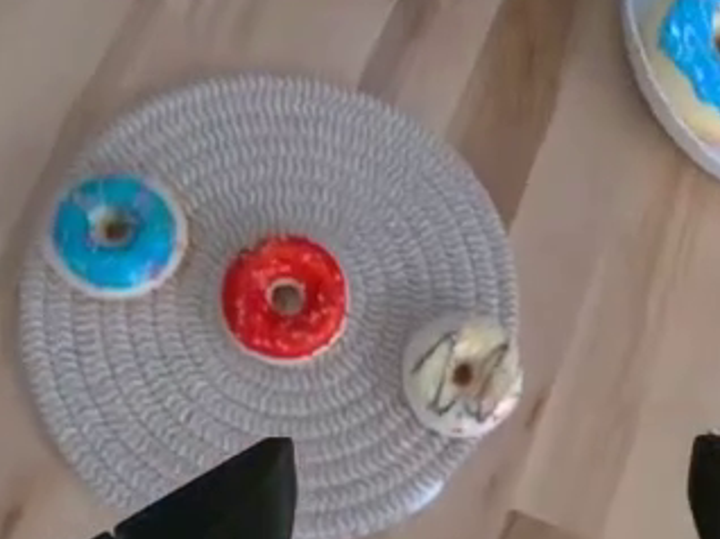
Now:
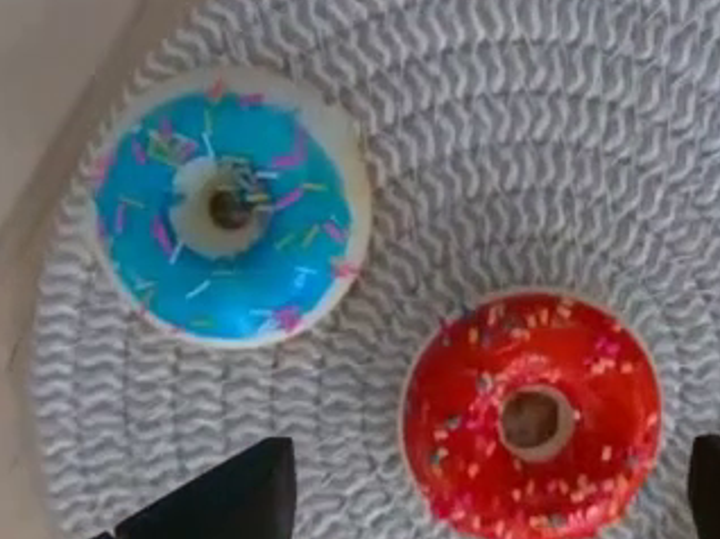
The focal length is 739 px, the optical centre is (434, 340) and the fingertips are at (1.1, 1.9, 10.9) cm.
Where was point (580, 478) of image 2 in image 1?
[312, 312]
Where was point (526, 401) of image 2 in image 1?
[282, 291]
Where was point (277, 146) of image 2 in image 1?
[136, 195]
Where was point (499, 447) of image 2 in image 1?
[270, 307]
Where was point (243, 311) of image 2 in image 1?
[132, 269]
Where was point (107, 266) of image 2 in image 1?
[60, 265]
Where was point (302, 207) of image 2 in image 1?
[153, 221]
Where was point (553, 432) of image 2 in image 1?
[297, 303]
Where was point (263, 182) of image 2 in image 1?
[133, 212]
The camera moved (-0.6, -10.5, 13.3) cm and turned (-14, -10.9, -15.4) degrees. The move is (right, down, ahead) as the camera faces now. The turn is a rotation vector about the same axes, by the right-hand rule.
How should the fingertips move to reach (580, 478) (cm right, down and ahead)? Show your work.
Match in image 1: (312, 312)
Lens distortion: small
Without the rotation = (312, 312) rotated by (14, 10.9, 15.4) degrees = (488, 115)
Disparity in y = 115 − 478 = -363 px
Pixels from centre = 115 − 340 = -225 px
Depth = (focal length × move down − pixels from centre × move ahead) ÷ disparity = (739 × (-10.5) − (-225) × 13.3) ÷ (-363) = (-7759.5 − (-2992.5)) ÷ (-363) = -4767 ÷ (-363) = 13.1 cm
Right of the camera = (x − centre x) × depth ÷ focal length = (580 − 434) × 13.1 ÷ 739 = 2.6 cm
Down from the camera = (y − centre y) × depth ÷ focal length = (478 − 340) × 13.1 ÷ 739 = 2.4 cm
Offset = (right, down, depth) − fingertips = (2.6, 2.4, 13.1) − (1.1, 1.9, 10.9) = (1.5, 0.5, 2.2) cm
Is that point where the fingertips would close? no
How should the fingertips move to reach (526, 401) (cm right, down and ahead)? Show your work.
Match in image 1: (282, 291)
Lens distortion: small
Without the rotation = (282, 291) rotated by (14, 10.9, 15.4) degrees = (463, 86)
Disparity in y = 86 − 401 = -315 px
Pixels from centre = 86 − 340 = -254 px
Depth = (focal length × move down − pixels from centre × move ahead) ÷ disparity = (739 × (-10.5) − (-254) × 13.3) ÷ (-315) = (-7759.5 − (-3378.2)) ÷ (-315) = -4381.3 ÷ (-315) = 13.9 cm
Right of the camera = (x − centre x) × depth ÷ focal length = (526 − 434) × 13.9 ÷ 739 = 1.7 cm
Down from the camera = (y − centre y) × depth ÷ focal length = (401 − 340) × 13.9 ÷ 739 = 1.1 cm
Offset = (right, down, depth) − fingertips = (1.7, 1.1, 13.9) − (1.1, 1.9, 10.9) = (0.6, -0.8, 3.0) cm
Is that point where the fingertips would close? no
